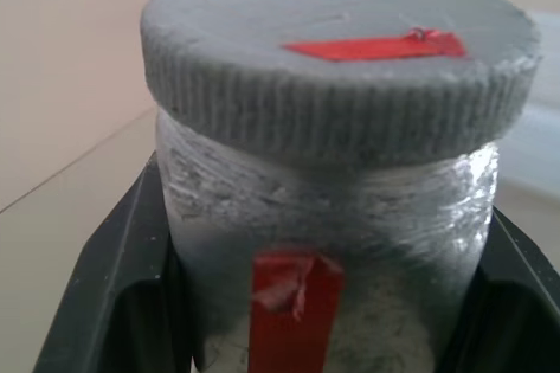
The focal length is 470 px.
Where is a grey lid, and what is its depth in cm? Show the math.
Pixel: (364, 114)
Endpoints: (142, 48), (533, 73)
Size in pixels = √((533 - 142)² + (73 - 48)²) = 392 px
Real size ≈ 4.7 cm
Distance from the camera = focal length · real size / size in pixels = 470 · 4.7 / 392 = 5.6 cm
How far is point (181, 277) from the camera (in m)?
0.06
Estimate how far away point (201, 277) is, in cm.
6.1
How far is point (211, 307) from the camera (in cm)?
6.2
